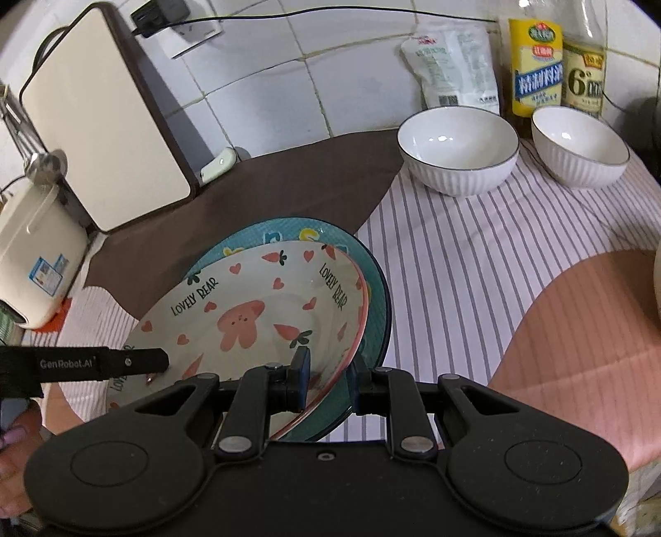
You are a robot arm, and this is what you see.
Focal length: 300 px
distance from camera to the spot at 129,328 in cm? 32.2
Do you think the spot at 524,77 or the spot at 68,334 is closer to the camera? spot at 524,77
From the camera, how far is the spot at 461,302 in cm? 22.1
